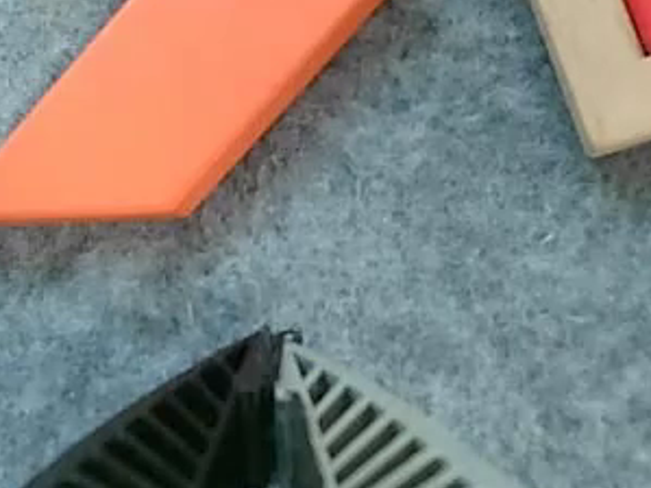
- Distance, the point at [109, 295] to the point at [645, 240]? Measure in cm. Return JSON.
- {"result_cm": 7.3}
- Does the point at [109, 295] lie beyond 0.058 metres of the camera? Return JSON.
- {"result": true}
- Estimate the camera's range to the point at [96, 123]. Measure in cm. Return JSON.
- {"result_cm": 13.2}
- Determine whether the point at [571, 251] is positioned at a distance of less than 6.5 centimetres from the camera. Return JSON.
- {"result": false}
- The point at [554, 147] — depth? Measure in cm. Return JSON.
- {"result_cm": 13.1}
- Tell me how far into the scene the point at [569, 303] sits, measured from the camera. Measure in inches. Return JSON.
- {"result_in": 5.1}
